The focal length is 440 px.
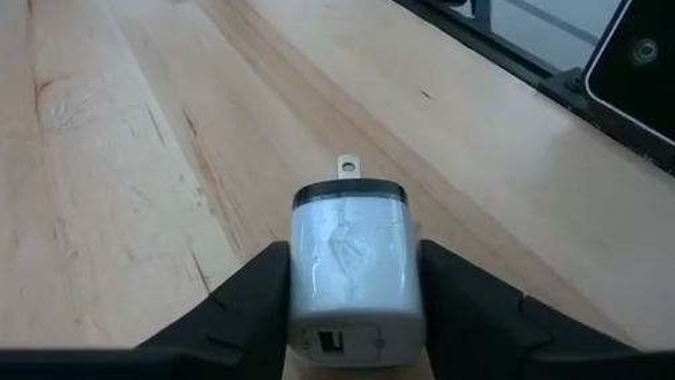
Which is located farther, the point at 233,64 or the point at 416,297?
the point at 233,64

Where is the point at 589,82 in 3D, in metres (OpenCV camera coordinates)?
(0.092, -0.039, 0.162)

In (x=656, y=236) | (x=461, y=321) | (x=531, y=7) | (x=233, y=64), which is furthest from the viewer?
(x=531, y=7)

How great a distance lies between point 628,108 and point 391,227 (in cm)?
11.2

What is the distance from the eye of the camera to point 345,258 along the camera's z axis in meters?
0.09

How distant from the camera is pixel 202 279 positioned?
0.12m

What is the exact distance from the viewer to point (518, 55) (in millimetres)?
201

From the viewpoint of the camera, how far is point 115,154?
0.504 ft

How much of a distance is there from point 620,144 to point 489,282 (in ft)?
0.37

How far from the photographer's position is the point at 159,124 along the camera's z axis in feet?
0.54

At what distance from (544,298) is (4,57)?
24.7 cm

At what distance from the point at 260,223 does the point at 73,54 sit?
0.476 ft

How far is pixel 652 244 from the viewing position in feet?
0.43

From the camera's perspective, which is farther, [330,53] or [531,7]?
[531,7]

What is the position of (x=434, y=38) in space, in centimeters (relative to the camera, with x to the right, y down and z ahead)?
(4.7, -7.5, 21.5)

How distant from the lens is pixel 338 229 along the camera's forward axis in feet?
0.31

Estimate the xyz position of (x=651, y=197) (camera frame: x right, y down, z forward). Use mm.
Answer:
(101, 2, 144)

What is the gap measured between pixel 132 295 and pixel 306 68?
0.404 feet

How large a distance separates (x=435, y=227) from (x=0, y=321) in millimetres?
122

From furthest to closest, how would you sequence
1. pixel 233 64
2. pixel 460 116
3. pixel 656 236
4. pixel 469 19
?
pixel 469 19 > pixel 233 64 > pixel 460 116 > pixel 656 236

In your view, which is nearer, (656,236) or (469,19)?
(656,236)

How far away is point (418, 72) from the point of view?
7.62 inches

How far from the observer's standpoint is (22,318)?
10.9 centimetres
